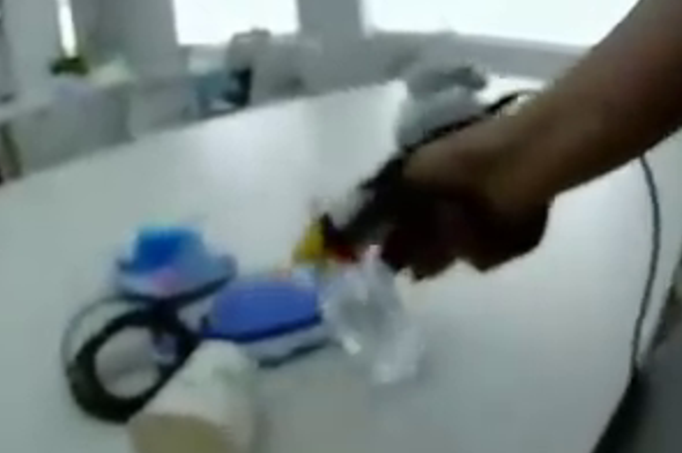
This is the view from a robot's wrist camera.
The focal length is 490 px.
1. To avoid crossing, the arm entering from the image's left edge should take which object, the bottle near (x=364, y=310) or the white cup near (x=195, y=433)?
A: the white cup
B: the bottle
A
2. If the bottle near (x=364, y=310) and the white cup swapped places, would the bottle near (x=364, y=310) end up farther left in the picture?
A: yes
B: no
A
